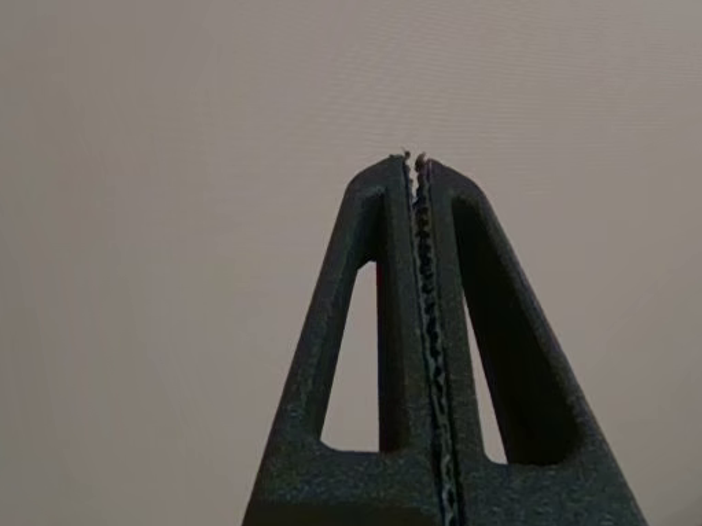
Prompt: From where this photo was taken, how far away is the surface at (186, 153), in mm?
Response: Looks like 544 millimeters.

Prompt: Which of these two is further from the camera: the surface at (68, 478), the surface at (559, 260)?
Response: The surface at (68, 478), I'd say.

Prompt: How far is it from the surface at (186, 153) over to the surface at (43, 206), in mm?
Response: Close to 107 millimeters.

Prompt: Say whether the surface at (172, 94) sits closer to the lens than the surface at (77, 366) does. Answer yes or no.
Response: yes

Prompt: What is the true 3D distance from the surface at (68, 478) to the surface at (172, 94), in mm?
Response: About 423 millimeters.

Prompt: What's the straight distance from the surface at (33, 190) over to the surface at (559, 260), in mm?
Response: Roughly 358 millimeters.

Prompt: What's the camera's distance to the surface at (33, 190), in mm?
Response: It's about 560 millimeters away.

